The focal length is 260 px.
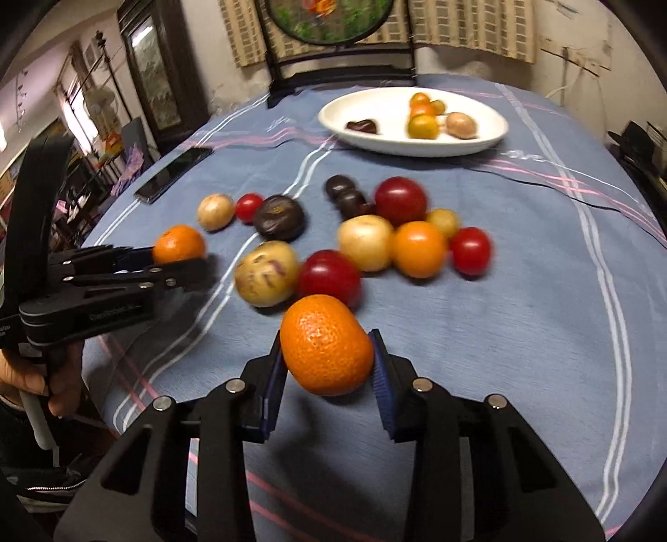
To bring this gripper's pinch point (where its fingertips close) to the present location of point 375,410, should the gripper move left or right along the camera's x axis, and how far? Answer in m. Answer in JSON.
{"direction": "right", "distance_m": 0.022}

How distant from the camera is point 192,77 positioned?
3.494 ft

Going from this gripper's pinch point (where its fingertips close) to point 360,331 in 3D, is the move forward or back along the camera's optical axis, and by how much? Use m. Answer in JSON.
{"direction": "back", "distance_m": 0.033}

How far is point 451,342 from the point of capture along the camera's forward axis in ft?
0.426

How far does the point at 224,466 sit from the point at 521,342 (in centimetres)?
15.7

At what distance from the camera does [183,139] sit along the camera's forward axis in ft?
4.480

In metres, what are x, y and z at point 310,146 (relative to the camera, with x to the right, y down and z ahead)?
(-0.025, -0.158, 0.297)

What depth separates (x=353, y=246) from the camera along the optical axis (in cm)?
15.5

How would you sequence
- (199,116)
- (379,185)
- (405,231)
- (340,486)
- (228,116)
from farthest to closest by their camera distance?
(199,116)
(228,116)
(379,185)
(405,231)
(340,486)

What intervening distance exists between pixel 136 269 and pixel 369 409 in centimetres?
19.7

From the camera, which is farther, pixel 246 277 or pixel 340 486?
pixel 246 277

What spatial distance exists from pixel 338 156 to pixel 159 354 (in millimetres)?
269

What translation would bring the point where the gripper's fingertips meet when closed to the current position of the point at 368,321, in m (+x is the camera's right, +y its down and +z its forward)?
(0.022, -0.008, 0.020)

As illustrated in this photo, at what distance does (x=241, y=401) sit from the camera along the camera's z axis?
0.069 metres

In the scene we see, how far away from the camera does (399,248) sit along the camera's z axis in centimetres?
15.1

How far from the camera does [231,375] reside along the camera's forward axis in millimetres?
140

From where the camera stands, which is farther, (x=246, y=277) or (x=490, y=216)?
(x=490, y=216)

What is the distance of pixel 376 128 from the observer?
266 mm

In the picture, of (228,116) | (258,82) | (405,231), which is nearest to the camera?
(405,231)

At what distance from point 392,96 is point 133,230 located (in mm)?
464

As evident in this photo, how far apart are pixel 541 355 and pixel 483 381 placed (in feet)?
0.147

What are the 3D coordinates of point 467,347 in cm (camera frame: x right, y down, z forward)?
(7.8, 4.3, 12.6)

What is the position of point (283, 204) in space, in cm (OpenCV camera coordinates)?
(-3.8, -5.6, 20.2)

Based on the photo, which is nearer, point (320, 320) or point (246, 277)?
point (320, 320)

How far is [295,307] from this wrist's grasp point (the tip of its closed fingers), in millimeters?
39

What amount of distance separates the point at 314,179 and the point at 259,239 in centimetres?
9.2

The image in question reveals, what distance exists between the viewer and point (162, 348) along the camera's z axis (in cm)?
15.5
